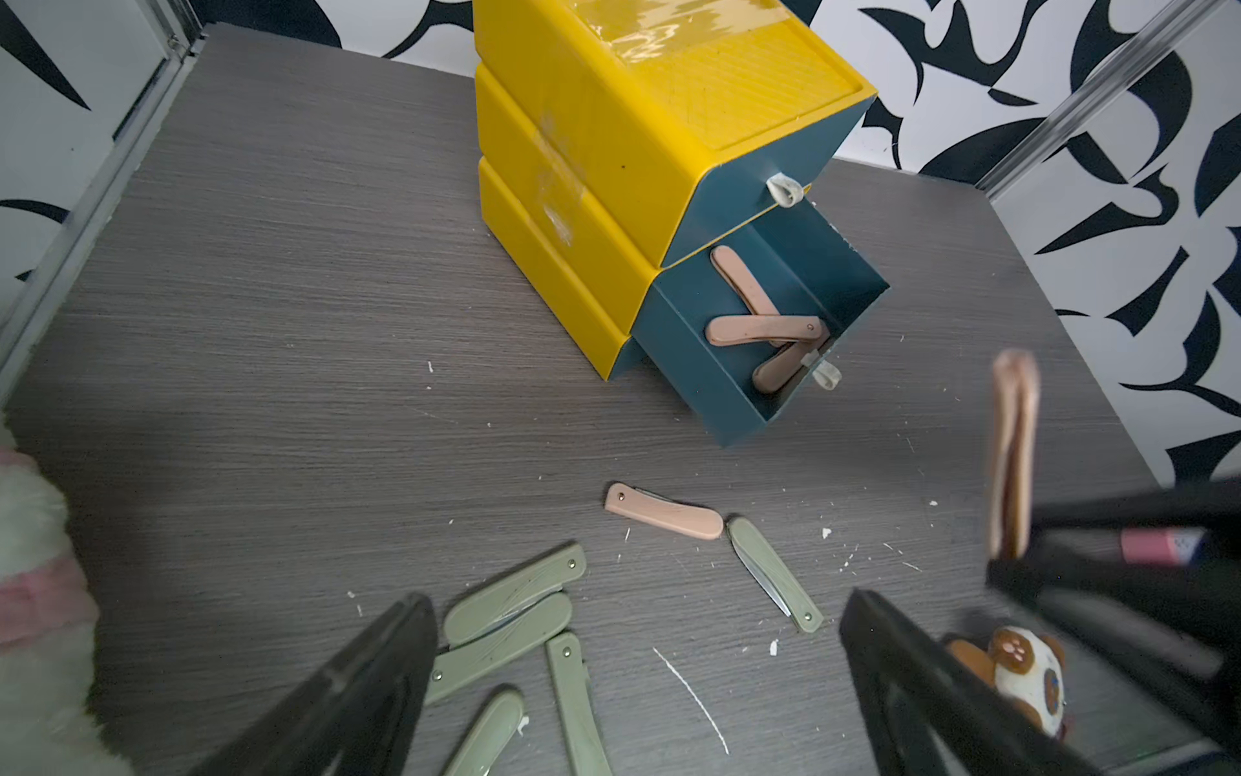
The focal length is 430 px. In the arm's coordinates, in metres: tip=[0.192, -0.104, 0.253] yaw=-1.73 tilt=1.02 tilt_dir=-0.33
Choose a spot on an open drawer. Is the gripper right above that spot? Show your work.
Open drawer: pixel (686, 383)
Where the gripper would land: (538, 637)
Error right in the image: about 0.080 m
Error up in the image: about 0.145 m
Image right, in the arm's axes = (cos(yaw), sin(yaw)) = (cos(-1.73), sin(-1.73)) = (-0.159, -0.987)
Image up, in the arm's axes = (-sin(yaw), cos(yaw)) = (0.987, -0.159)
Move = error right * image right + error up * image up = 0.080 * (-0.159, -0.987) + 0.145 * (0.987, -0.159) = (0.130, -0.102) m
New position = tip + move = (0.192, -0.104) + (0.130, -0.102) = (0.322, -0.206) m
Distance to move = sqrt(0.130^2 + (-0.102)^2) = 0.165 m
Lined up (within 0.02 m)? 0.165 >= 0.02, so no
